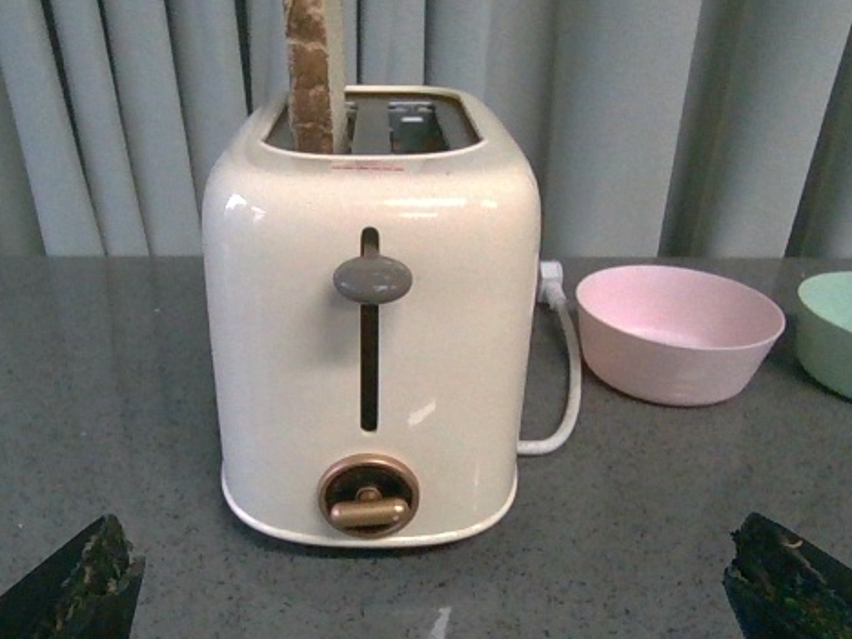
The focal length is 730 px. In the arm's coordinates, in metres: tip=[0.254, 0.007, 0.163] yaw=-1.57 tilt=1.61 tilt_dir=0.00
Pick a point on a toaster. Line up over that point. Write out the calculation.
Toaster: at (370, 308)
Where the gripper would land: below the image
Gap right in the image ~ -0.003 m
Gap up in the image ~ 0.134 m
Image right, in the arm's axes = (cos(yaw), sin(yaw)) = (cos(-1.57), sin(-1.57)) = (0.001, -1.000)
Image up, in the arm's axes = (-sin(yaw), cos(yaw)) = (1.000, 0.001)
Move = gap right * image right + gap up * image up = -0.003 * (0.001, -1.000) + 0.134 * (1.000, 0.001) = (0.134, 0.003) m
New position = tip + move = (0.254, 0.007) + (0.134, 0.003) = (0.388, 0.010) m
Distance to move = sqrt(0.134**2 + 0.003**2) = 0.134 m
Already lined up (within 0.02 m)? 0.134 >= 0.02, so no
